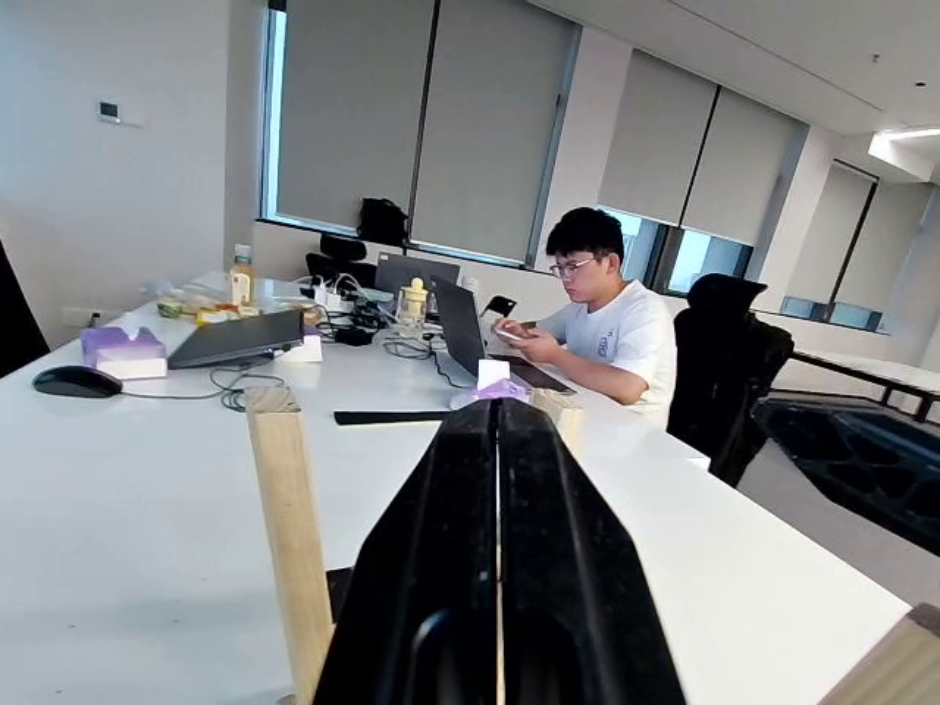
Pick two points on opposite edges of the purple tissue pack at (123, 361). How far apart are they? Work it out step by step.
Real size: about 7.8 cm
Edge pixels: (123, 331), (123, 379)
Size in pixels = 379 - 331 = 48 px
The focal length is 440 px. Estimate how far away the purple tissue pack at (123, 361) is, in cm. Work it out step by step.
Depth = focal length * real size / size in pixels = 440 * 7.8 / 48 = 71.5 cm
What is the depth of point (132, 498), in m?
0.451
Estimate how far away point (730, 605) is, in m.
0.466
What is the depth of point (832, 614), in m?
0.481
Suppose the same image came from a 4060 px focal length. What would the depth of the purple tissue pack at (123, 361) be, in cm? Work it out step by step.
Depth = focal length * real size / size in pixels = 4060 * 7.8 / 48 = 659.8 cm
